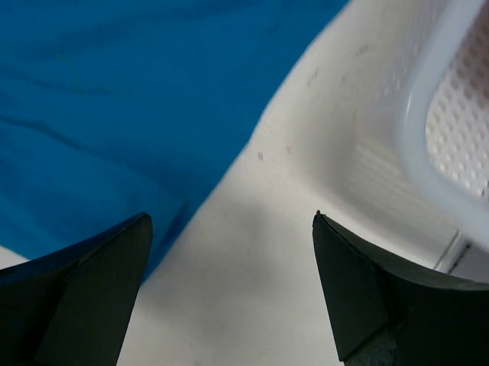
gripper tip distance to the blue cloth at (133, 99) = 10.8 cm
